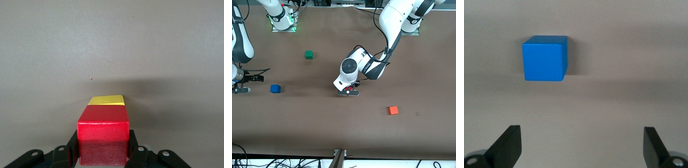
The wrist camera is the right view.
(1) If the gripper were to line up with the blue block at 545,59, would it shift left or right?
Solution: left
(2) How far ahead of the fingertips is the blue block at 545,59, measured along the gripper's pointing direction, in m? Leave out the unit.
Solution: 0.10
